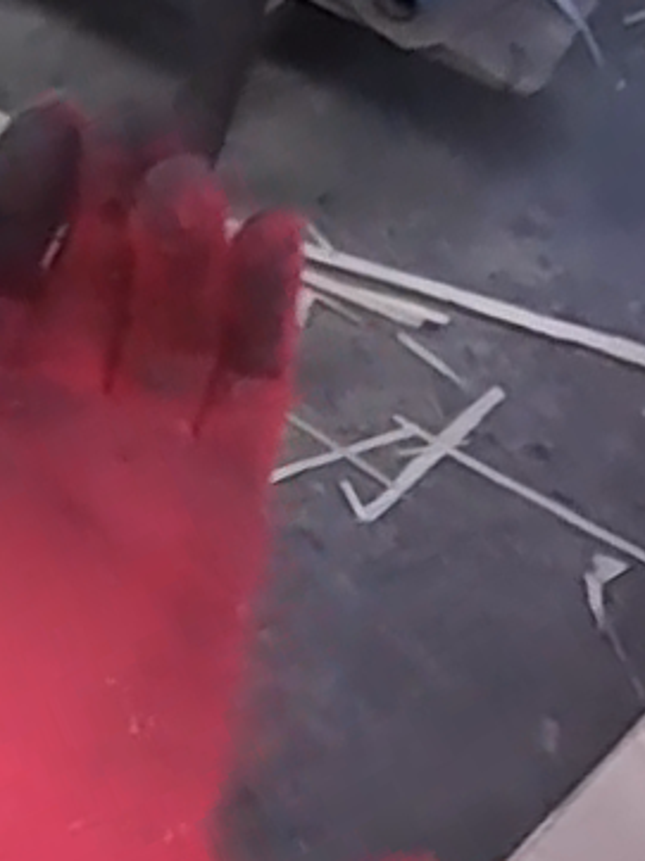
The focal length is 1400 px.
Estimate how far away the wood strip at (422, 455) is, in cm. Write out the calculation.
Edges: (344, 496), (505, 396)
True span ≈ 14.7 cm
Span in the image = √((505 − 344)² + (496 − 396)²) = 190 px
Depth = focal length × true span / span in the image = 1400 × 14.7 / 190 = 108.3 cm
